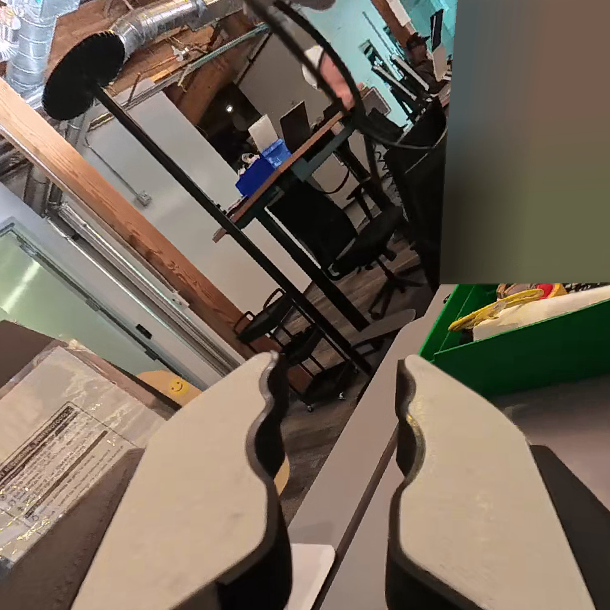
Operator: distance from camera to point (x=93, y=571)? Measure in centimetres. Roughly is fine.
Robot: Maybe 7 cm.
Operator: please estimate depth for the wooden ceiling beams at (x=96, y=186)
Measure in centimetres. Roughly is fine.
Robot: Somewhere near 321 cm.
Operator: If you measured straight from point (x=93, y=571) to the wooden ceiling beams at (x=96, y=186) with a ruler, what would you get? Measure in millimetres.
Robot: About 3445 mm.
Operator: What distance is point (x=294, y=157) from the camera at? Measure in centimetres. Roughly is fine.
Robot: It's 265 cm away.
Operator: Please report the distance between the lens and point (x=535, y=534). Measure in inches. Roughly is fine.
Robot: Around 3 in.
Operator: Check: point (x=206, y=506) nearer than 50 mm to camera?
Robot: Nope.
